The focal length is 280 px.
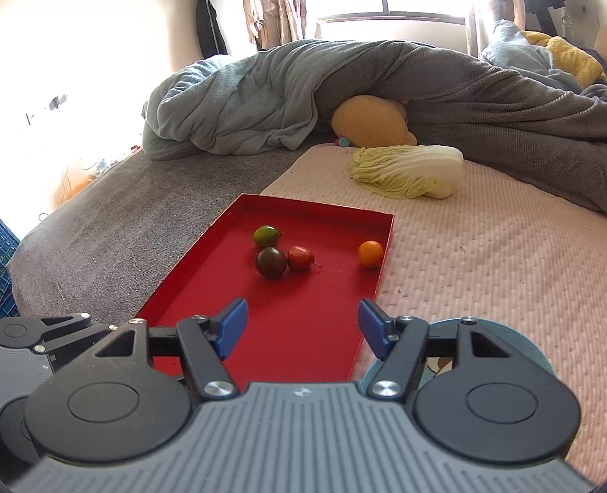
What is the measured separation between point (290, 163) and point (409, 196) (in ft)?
0.88

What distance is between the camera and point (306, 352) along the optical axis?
0.880 ft

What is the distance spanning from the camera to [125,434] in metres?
0.04

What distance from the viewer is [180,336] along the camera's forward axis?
8.0 cm

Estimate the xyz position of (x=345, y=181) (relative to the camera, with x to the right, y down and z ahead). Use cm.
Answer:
(7.8, -10.2, 50.1)

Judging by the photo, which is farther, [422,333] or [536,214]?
[536,214]

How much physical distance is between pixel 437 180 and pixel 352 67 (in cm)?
33.7

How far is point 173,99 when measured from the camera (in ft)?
1.87

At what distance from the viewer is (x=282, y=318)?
303 millimetres

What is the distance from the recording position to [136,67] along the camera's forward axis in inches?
58.63

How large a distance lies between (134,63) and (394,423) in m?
2.25

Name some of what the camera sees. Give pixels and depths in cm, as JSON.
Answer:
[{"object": "quilted pink mattress cover", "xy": [493, 266], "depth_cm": 30.6}]

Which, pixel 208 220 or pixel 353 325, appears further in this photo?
pixel 208 220

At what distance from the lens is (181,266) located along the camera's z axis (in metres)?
0.34

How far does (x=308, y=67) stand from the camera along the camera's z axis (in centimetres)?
56.8

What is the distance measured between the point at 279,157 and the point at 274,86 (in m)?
0.21

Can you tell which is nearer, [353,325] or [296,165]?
[353,325]

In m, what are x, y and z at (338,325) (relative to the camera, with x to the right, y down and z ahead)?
(0.039, 0.092, 0.288)
